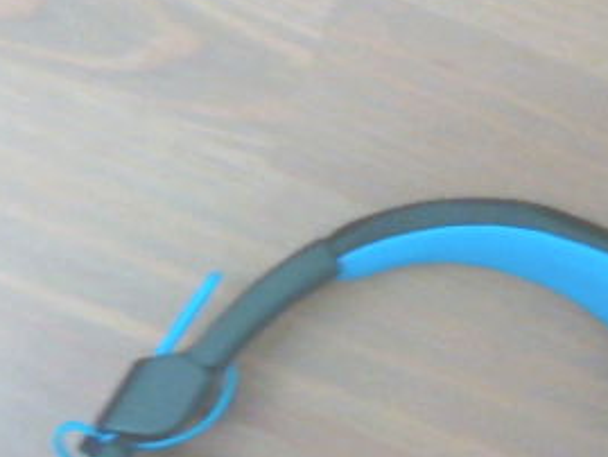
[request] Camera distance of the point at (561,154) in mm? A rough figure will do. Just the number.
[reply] 321
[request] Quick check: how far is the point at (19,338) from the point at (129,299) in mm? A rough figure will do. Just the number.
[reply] 27
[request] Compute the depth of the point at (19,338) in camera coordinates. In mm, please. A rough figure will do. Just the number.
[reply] 305
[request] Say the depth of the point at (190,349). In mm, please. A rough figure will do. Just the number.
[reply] 278
